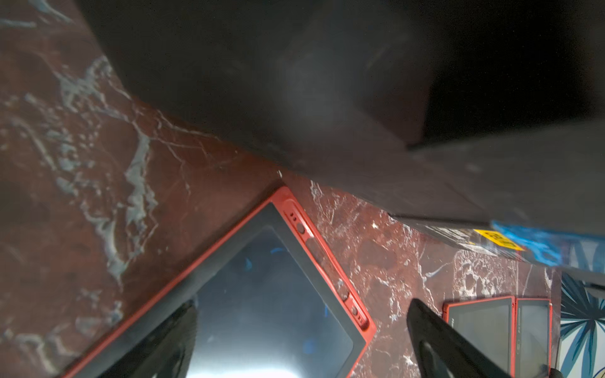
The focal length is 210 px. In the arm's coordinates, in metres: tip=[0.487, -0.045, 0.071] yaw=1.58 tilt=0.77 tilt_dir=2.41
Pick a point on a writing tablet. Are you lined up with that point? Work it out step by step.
Writing tablet: pixel (262, 311)
Going straight down, the gripper lands at: (263, 279)
Offset right in the picture ~ 0.000 m
Offset up in the picture ~ -0.018 m
Picture right, in the arm's axes = (cos(yaw), sin(yaw)) = (cos(1.58), sin(1.58)) = (-0.009, 1.000)
Picture up, in the arm's axes = (-sin(yaw), cos(yaw)) = (-1.000, -0.009)
Move = offset right * picture right + offset up * picture up = 0.000 * (-0.009, 1.000) + (-0.018) * (-1.000, -0.009) = (0.018, 0.000) m
Goal = tip + move = (0.487, -0.045) + (0.018, 0.000) = (0.505, -0.045) m
Length of the move = sqrt(0.018**2 + 0.000**2) = 0.018 m
Lined up (within 0.02 m)? 0.018 < 0.02, so yes
